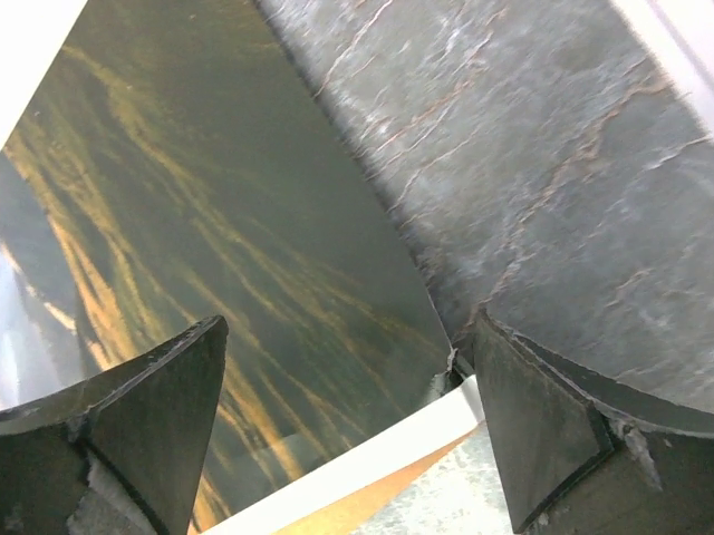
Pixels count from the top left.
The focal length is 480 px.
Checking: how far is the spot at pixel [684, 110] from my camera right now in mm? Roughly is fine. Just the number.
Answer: 131
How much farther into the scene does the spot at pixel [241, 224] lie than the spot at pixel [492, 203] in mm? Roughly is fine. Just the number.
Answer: 53
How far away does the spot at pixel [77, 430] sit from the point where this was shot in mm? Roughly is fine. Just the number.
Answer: 68
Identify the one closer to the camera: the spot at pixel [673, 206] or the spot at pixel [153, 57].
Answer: spot at pixel [673, 206]
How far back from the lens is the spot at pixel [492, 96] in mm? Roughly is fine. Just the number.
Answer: 157
